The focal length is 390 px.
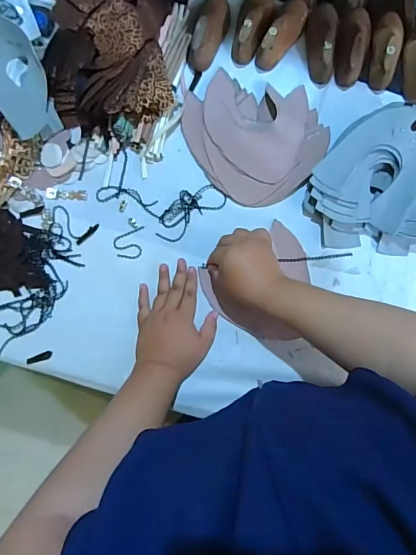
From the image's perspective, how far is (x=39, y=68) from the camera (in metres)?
0.59

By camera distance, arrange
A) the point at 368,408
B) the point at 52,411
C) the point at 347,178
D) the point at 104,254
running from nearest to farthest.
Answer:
the point at 368,408
the point at 347,178
the point at 104,254
the point at 52,411

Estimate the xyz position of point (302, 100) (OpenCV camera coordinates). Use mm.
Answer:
(156, -294, 624)

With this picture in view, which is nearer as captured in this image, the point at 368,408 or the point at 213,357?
the point at 368,408

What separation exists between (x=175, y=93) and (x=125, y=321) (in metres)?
0.37

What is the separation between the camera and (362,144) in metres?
0.55

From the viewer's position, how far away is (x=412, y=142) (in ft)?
1.79

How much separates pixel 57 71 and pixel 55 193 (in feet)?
0.58

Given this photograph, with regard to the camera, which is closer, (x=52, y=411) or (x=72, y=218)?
(x=72, y=218)

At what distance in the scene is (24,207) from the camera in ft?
2.06

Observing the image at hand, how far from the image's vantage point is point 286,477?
0.870 feet

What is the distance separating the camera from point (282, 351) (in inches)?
23.37

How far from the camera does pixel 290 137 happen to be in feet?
2.00

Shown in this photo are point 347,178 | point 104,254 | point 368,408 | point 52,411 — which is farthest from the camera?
point 52,411

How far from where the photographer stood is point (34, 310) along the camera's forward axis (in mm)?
610

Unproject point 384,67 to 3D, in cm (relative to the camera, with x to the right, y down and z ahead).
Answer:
(27.7, -33.0, 57.5)

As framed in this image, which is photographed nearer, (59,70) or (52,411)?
(59,70)

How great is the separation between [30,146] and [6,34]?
15.4cm

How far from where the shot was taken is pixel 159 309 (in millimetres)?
578

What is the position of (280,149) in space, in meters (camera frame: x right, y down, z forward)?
(0.116, -0.205, 0.607)

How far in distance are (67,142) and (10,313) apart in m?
0.27

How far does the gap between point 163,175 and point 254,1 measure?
1.067ft

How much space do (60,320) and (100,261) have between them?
4.07 inches
